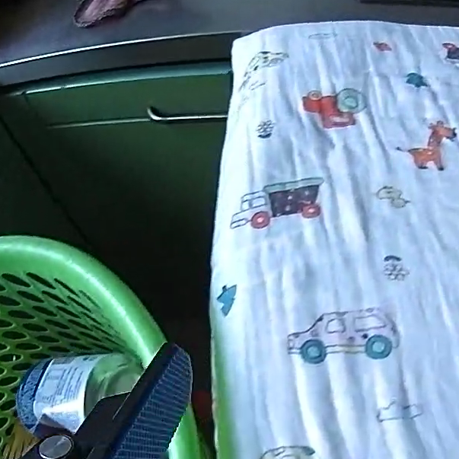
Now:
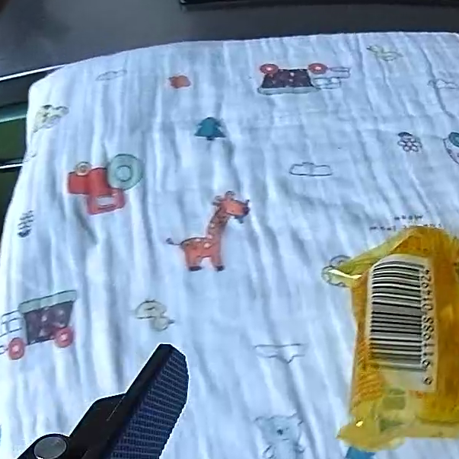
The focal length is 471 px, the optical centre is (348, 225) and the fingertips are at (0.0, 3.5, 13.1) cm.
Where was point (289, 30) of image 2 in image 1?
[455, 23]
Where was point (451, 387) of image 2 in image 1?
out of view
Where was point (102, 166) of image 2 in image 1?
[332, 95]
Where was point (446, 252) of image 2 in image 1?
out of view
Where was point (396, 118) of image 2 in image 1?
out of view
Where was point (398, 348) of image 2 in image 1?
out of view
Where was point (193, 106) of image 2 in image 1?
[398, 63]
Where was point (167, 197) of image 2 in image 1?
[391, 120]
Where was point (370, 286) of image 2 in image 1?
out of view
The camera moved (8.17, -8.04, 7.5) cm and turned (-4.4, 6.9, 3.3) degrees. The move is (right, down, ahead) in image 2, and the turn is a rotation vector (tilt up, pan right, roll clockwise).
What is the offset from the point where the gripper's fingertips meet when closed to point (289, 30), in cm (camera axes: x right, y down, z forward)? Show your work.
Same point in image 1: (455, 23)
Lens distortion: too large to triangulate
Depth: about 32.3 cm
Right of the camera: about -4.4 cm
Down from the camera: about -14.3 cm
From the fingertips = (right, down, depth) - fingertips = (-4.4, -14.3, 32.3) - (0.0, 3.5, 13.1) = (-4.4, -17.8, 19.2) cm
Between the fingers? no
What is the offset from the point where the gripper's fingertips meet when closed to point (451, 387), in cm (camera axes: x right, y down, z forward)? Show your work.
Same point in image 1: out of view, so can't triangulate
Depth: about 15.1 cm
Right of the camera: about 3.5 cm
Down from the camera: about 5.5 cm
From the fingertips = (right, down, depth) - fingertips = (3.5, 5.5, 15.1) - (0.0, 3.5, 13.1) = (3.5, 2.0, 2.0) cm
Between the fingers? no
